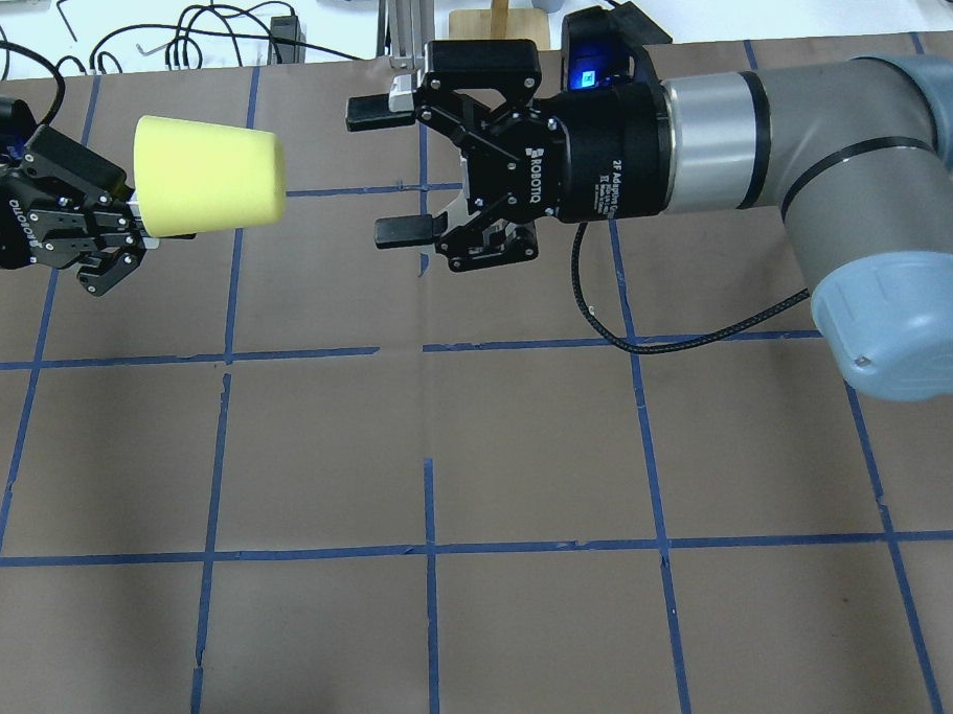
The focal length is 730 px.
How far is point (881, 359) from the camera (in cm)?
32.4
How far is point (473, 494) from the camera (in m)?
0.805
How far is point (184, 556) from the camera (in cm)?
79.6
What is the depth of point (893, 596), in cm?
74.2
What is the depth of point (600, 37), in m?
0.437
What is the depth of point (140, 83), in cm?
109.1
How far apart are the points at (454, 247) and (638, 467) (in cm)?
44.8
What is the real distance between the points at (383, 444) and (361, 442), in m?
0.025
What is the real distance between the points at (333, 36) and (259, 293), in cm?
54.1
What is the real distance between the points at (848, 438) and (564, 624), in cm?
38.1
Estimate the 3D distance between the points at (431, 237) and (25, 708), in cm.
65.2
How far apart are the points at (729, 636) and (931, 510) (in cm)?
26.2
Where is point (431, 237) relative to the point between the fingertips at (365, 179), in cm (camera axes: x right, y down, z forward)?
4.1, 3.1, 2.5
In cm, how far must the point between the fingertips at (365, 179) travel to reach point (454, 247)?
7.2
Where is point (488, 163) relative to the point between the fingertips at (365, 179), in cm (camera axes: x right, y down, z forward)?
7.1, -0.1, -3.2
